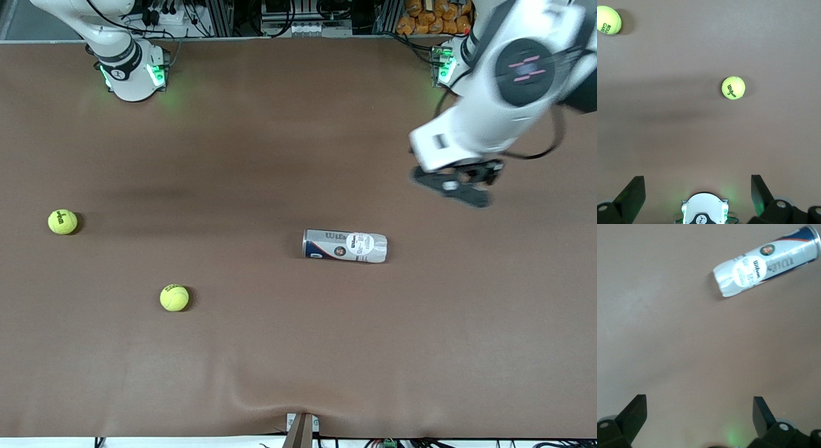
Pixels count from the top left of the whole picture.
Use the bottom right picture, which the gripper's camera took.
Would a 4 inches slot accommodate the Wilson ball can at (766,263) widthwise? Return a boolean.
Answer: true
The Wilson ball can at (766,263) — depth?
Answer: 0.365 meters
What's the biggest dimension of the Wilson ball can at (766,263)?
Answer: 0.216 meters
